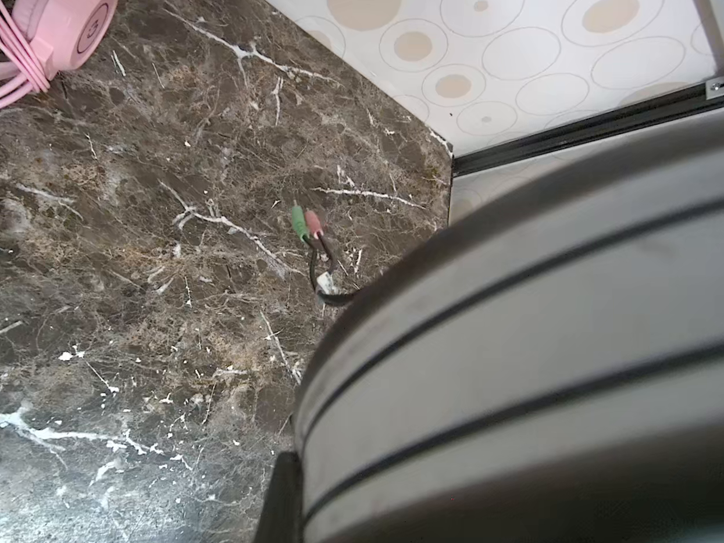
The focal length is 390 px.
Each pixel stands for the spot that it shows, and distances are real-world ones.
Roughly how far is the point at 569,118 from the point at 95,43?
2.426 ft

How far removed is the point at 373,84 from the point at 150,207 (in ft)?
1.458

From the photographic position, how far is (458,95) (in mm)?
707

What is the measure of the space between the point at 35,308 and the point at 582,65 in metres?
0.766

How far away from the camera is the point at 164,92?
425 millimetres

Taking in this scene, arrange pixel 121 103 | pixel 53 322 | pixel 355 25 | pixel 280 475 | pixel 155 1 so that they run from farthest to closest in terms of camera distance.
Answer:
pixel 355 25
pixel 155 1
pixel 121 103
pixel 53 322
pixel 280 475

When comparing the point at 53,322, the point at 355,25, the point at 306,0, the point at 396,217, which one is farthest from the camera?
the point at 396,217

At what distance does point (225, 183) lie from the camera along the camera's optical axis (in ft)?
1.565

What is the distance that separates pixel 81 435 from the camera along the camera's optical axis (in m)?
0.358

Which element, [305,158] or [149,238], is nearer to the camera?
[149,238]

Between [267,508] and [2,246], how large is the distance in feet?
1.308

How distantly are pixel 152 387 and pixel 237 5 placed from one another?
1.540 ft

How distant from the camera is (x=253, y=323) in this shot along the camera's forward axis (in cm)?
49.7

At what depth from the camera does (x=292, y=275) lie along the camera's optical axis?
54.5cm

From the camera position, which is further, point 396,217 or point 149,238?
point 396,217

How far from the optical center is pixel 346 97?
0.635 metres

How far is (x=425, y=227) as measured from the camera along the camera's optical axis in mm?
771

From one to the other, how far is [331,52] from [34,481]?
63.8 cm

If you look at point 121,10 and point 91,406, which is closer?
point 91,406

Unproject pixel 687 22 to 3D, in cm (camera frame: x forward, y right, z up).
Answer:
(53.7, 40.1, 29.3)

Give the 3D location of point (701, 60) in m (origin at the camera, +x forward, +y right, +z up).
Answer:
(0.596, 0.461, 0.273)

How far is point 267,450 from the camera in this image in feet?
1.660

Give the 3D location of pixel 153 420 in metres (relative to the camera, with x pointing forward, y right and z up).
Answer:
(0.406, -0.229, -0.152)
